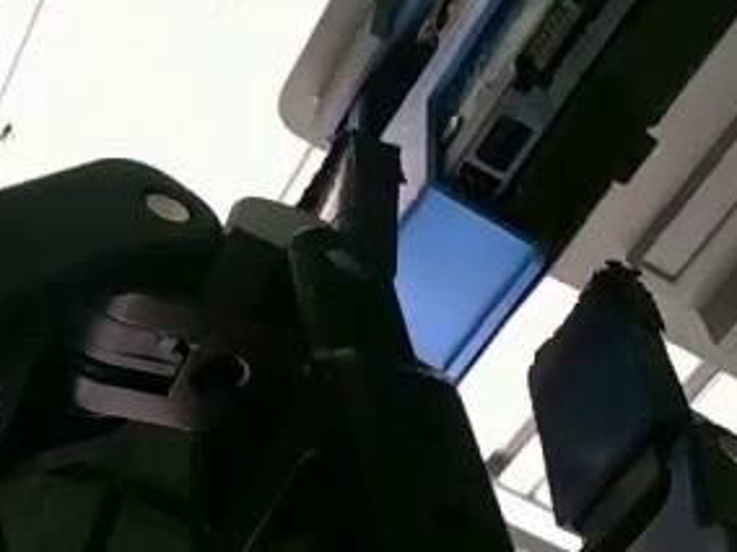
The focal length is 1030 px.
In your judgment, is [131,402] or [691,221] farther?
[691,221]

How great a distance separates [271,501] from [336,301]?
0.022m

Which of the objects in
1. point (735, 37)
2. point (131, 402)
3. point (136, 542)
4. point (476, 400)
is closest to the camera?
point (131, 402)

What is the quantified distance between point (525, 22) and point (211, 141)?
183 mm

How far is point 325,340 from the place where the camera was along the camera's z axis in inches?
3.89

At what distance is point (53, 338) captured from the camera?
0.098m

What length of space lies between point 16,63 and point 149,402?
0.771 ft

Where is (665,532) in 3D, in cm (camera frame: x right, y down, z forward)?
(3.2, 2.8, 11.0)

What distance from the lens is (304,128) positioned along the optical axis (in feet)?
1.013

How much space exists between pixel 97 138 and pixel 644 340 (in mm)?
226

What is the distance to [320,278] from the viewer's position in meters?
0.110

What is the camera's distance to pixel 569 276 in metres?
0.329

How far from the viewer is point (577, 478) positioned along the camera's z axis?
0.131 metres

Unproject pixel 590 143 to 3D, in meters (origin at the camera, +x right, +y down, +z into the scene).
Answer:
(0.032, -0.019, 0.150)

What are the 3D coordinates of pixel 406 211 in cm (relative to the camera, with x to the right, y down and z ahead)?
(0.6, -1.0, 15.4)

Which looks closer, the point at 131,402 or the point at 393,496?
the point at 393,496

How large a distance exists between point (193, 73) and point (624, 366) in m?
0.209

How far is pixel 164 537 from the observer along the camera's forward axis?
1414 millimetres

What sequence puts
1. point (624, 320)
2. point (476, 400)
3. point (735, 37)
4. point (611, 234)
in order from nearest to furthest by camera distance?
point (624, 320)
point (735, 37)
point (611, 234)
point (476, 400)

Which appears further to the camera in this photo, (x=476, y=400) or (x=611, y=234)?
(x=476, y=400)

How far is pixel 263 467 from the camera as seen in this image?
10.0cm

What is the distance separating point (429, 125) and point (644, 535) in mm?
80

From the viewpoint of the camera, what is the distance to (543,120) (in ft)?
0.487
